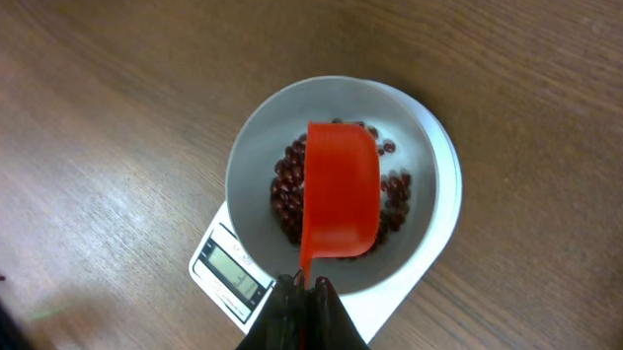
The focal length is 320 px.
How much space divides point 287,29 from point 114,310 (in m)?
0.329

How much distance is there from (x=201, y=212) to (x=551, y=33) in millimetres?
312

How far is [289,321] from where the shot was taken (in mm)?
67

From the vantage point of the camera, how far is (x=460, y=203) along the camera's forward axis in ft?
0.687

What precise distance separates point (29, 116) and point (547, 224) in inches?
21.85

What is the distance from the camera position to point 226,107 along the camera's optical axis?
302 mm

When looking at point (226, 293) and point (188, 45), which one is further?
point (188, 45)

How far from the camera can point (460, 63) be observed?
0.784 ft

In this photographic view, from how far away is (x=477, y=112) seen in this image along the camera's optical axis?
232mm

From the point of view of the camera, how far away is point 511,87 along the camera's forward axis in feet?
0.743

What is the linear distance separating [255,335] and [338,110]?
166 mm

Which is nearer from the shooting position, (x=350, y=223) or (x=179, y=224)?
(x=350, y=223)

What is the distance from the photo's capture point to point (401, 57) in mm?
253

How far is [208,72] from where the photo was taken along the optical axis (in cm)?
31.2

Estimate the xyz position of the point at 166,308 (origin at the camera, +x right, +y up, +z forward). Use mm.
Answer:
(-140, -128, 305)

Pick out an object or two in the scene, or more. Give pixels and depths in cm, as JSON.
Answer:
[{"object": "white bowl", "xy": [255, 136], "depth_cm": 19.9}, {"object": "beans", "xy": [287, 190], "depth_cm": 21.5}, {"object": "orange-red scoop", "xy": [341, 195], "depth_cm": 10.1}]

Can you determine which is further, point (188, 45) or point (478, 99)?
point (188, 45)

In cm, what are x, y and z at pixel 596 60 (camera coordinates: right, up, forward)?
(18.9, 7.6, 21.2)
